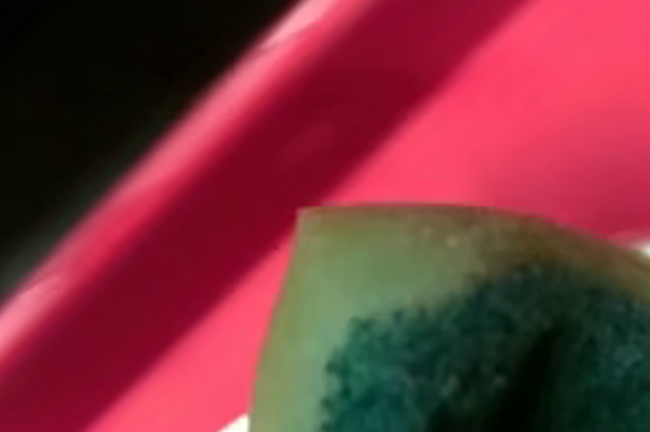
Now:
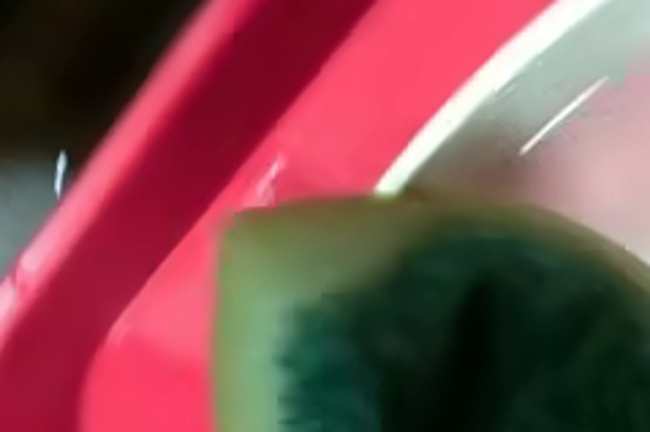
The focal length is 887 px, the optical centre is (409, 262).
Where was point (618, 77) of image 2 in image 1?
hidden
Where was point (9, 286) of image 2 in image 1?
out of view
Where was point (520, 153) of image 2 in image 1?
out of view
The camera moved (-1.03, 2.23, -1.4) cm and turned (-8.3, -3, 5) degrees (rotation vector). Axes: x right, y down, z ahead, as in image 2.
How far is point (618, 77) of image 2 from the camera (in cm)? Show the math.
Same point in image 1: hidden, so can't triangulate
Depth ~ 11.0 cm
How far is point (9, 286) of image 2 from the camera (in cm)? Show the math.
Same point in image 1: out of view, so can't triangulate
Depth ~ 11.6 cm
